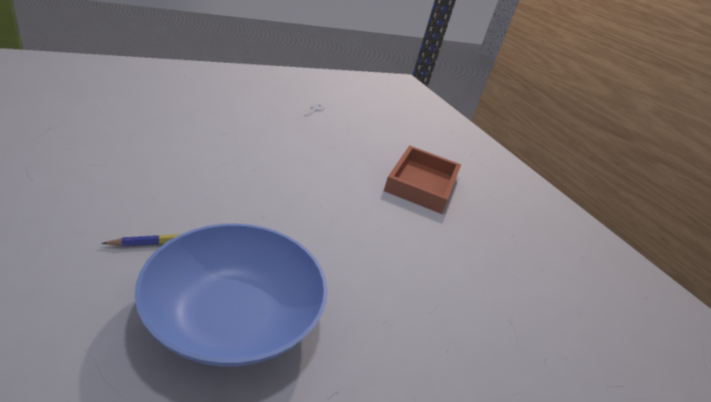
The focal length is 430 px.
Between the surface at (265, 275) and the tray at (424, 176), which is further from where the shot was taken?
The tray at (424, 176), I'd say.

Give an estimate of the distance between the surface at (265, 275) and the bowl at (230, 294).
It comes to 3.3 centimeters.

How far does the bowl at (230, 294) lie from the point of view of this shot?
It's roughly 35.1 centimeters from the lens.

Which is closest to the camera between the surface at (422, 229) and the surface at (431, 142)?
The surface at (422, 229) sits closer.

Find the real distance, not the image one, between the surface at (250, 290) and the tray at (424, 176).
Somewhere around 30.7 centimeters.

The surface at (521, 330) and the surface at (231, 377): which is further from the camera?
The farther one is the surface at (521, 330).

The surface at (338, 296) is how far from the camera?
Close to 38.0 centimeters.

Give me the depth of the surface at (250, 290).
That's 35.9 centimeters.

